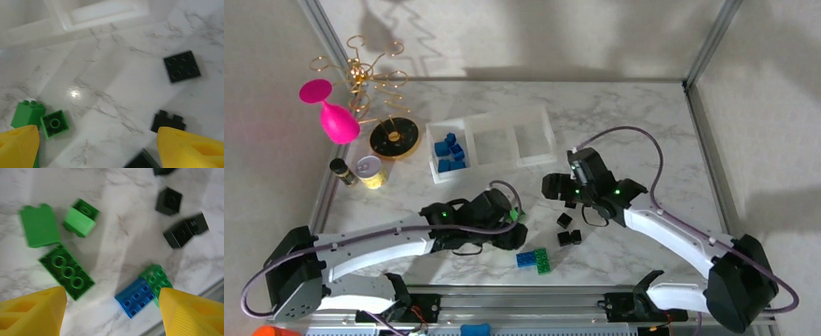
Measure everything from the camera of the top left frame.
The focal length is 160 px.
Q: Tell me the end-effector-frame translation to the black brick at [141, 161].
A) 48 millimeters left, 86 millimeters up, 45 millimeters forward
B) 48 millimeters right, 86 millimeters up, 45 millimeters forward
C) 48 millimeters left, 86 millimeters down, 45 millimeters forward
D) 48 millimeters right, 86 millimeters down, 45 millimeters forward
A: D
